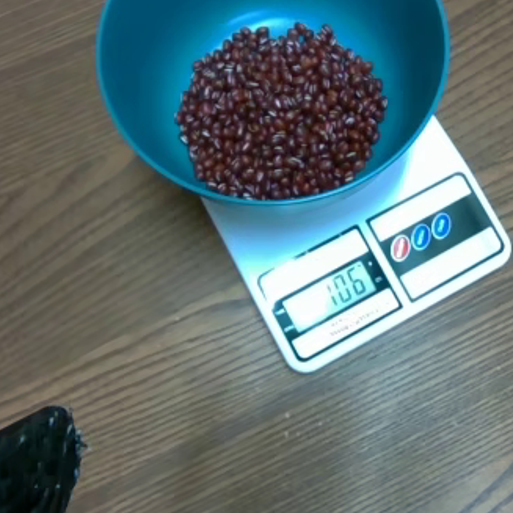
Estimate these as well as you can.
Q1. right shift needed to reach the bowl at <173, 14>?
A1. no

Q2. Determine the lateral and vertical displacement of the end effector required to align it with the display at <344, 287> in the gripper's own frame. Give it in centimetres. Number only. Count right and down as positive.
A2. 1.0, 7.5

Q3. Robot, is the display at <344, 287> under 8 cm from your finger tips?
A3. no

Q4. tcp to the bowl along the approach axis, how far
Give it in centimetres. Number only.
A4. 24.2

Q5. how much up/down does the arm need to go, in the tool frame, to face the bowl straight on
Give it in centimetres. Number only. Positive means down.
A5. -6.9

